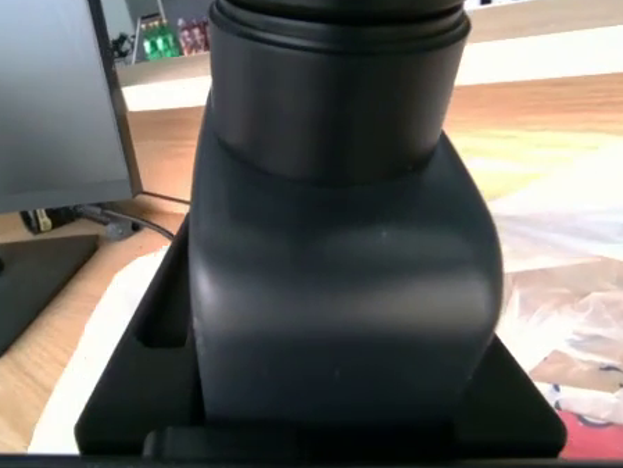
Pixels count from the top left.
Say how far the surface at (25, 325) is from the surface at (372, 227). I need it in cm. Leave out the unit.

41.7

between the surface at (605, 177) and the surface at (383, 422) which is further from camera

surface at (605, 177)

Distance of the surface at (439, 146) from the lens in cm? Leave out the unit.

7.1

For the surface at (372, 227) and the surface at (25, 325), which is farther from the camera?

surface at (25, 325)

What is the distance between the camera and the surface at (458, 178) in cm? Leave out the unit.

6.6

